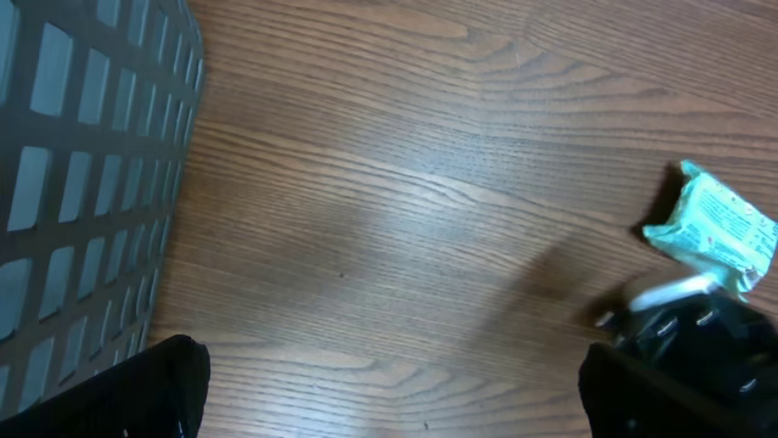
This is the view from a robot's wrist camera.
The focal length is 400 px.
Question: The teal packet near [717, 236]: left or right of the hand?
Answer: right

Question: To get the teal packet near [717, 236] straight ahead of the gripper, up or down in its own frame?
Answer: down

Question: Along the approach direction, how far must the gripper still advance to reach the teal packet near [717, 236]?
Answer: 222mm

